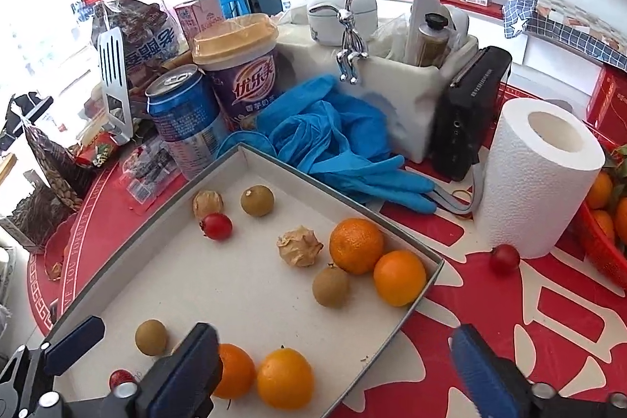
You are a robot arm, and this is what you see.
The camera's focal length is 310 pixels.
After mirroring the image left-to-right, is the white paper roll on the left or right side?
left
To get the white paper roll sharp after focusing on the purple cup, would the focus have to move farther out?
no
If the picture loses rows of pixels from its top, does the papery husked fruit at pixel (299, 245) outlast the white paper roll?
yes
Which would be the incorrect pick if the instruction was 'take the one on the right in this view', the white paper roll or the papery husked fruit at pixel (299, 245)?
the papery husked fruit
